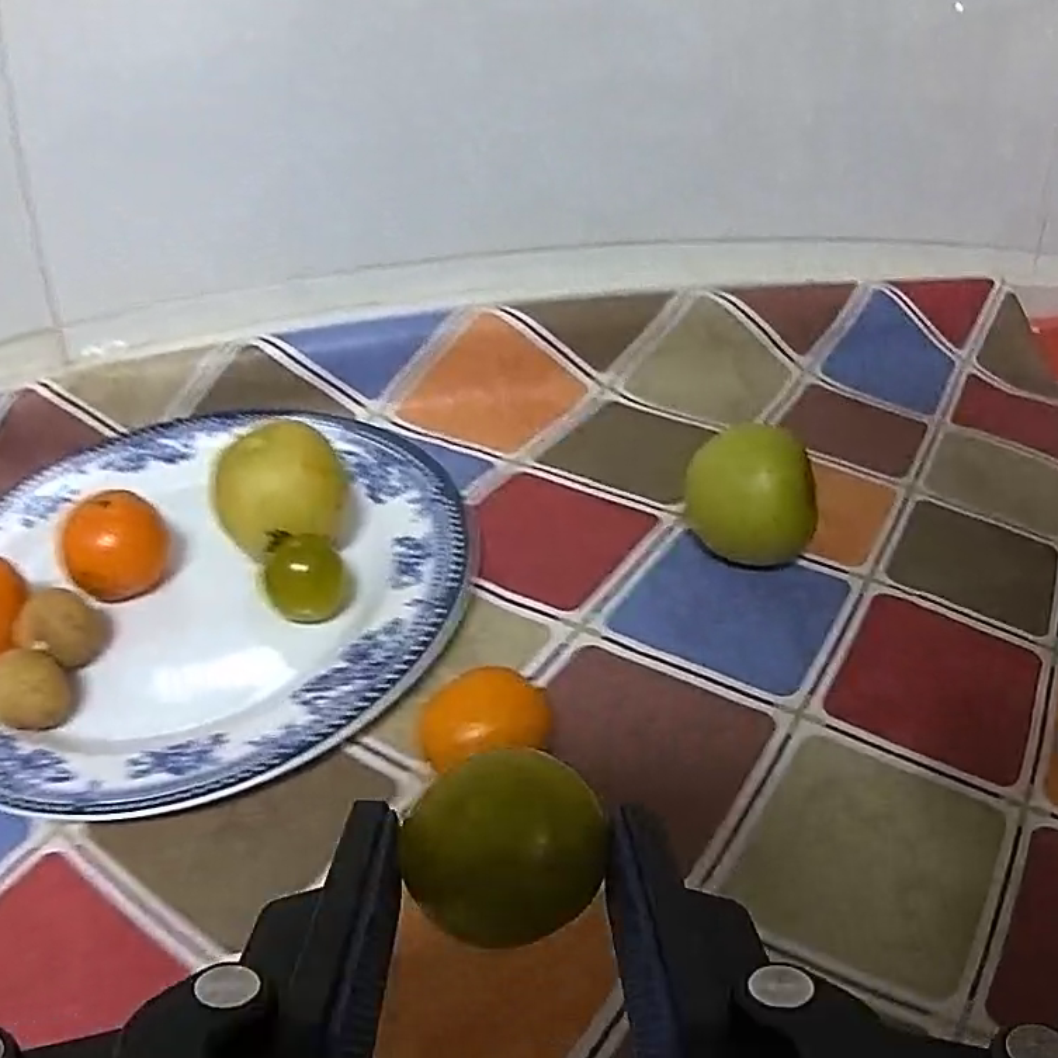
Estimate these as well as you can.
Question: Is the small green fruit near 749,485 narrow enough for the fingers, given they open to 0.02 meters?
Answer: nope

Question: The small green fruit near 749,485 stays where it is. Does the blue-patterned plate near 211,694 need to be moved left or right to reach it?
Answer: right

Question: Moving the brownish-yellow fruit near 62,624 toward the small green fruit near 749,485: is that a move to the left or to the right in this view?
Answer: right

Question: For moving the blue-patterned plate near 211,694 to the small green fruit near 749,485, state the direction in the image: up or down.
Answer: up

